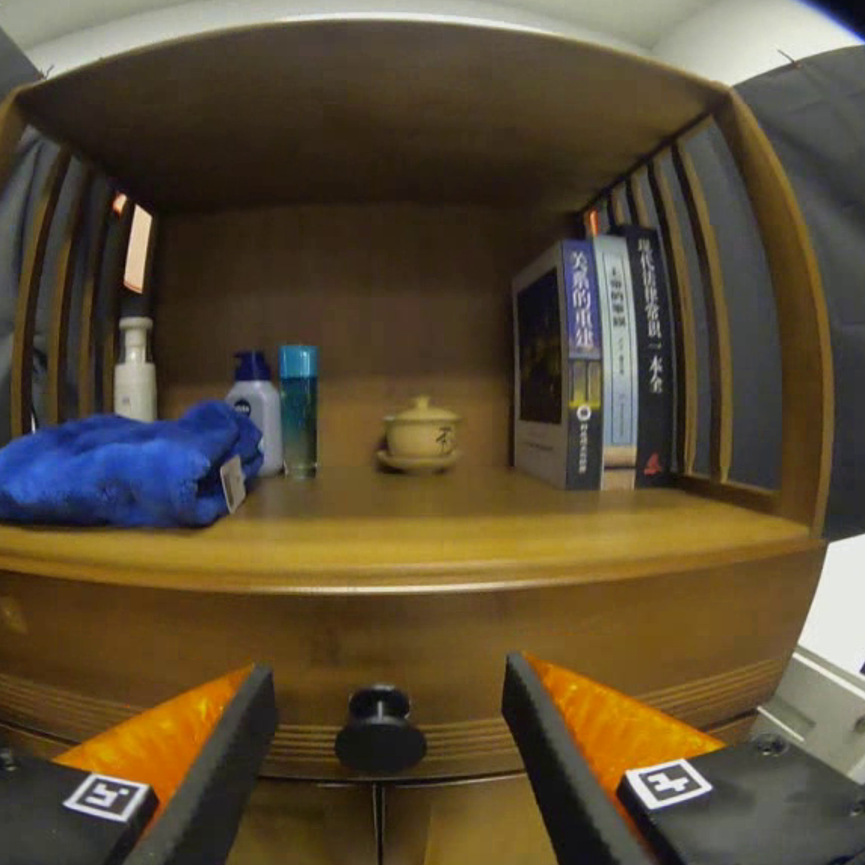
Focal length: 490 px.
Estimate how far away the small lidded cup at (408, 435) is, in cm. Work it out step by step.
Physical size ≈ 7.5 cm
Opposite edges: (382, 435), (456, 435)
Apparent size = 456 - 382 = 74 px
Depth = focal length × physical size / apparent size = 490 × 7.5 / 74 = 49.7 cm
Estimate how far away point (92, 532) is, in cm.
26.5
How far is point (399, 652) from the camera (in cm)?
22.1
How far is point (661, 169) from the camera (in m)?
0.334
